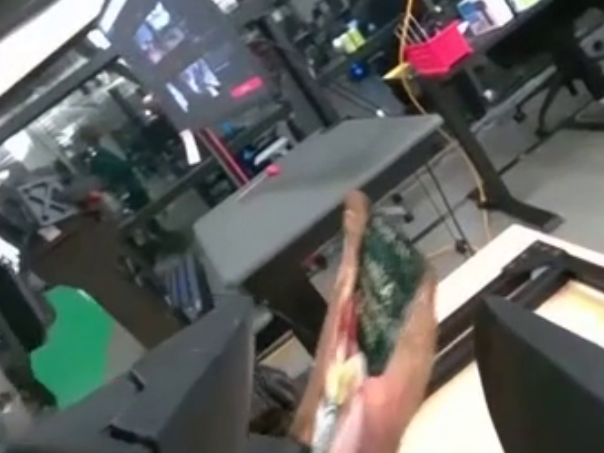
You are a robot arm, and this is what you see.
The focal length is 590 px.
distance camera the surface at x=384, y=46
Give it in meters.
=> 3.498 m
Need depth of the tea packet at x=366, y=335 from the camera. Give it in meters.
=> 0.127 m
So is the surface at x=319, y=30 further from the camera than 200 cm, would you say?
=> Yes
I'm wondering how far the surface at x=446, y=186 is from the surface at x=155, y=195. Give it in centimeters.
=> 162.2 cm
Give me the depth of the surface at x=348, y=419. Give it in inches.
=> 4.9 in
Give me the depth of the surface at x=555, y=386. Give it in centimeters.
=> 7.6 cm
